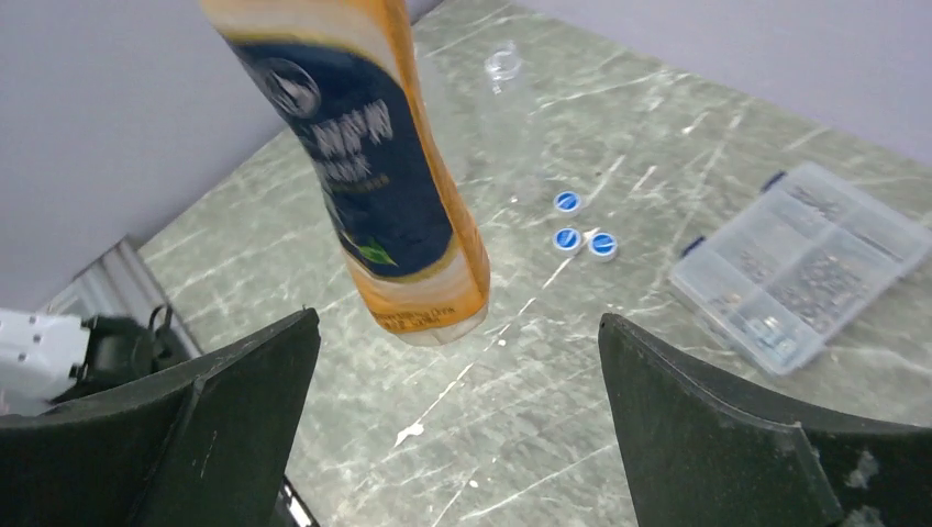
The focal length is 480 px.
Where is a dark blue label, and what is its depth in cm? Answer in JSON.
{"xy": [337, 99], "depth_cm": 15.0}
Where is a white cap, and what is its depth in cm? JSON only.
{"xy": [567, 238], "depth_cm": 54.8}
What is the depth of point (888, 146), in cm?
53.0
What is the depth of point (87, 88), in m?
0.577
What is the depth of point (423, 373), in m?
0.518
